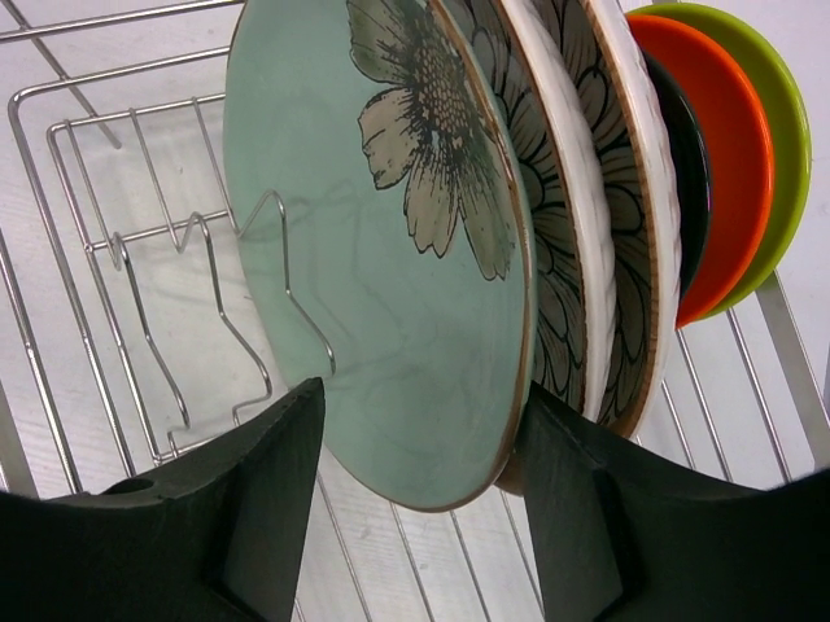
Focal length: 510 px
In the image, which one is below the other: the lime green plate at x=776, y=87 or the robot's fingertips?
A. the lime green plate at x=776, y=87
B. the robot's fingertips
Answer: B.
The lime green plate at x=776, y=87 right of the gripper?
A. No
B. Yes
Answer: B.
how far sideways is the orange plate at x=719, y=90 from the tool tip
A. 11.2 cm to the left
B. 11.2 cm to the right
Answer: B.
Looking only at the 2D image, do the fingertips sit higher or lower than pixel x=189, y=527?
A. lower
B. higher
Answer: B.
